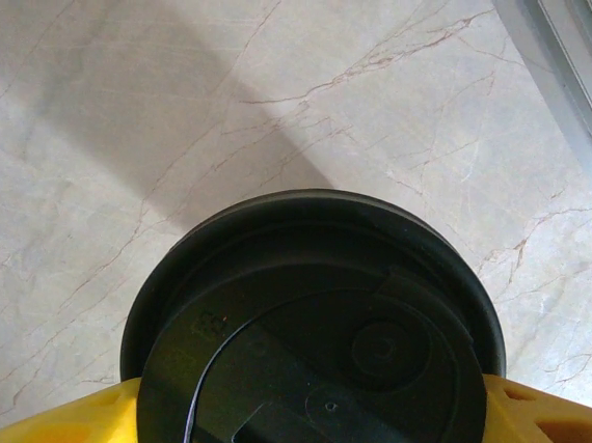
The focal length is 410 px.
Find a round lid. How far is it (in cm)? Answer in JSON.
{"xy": [312, 341], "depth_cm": 7.6}
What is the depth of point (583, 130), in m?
0.20
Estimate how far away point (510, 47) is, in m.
0.18
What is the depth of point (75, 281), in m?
0.20
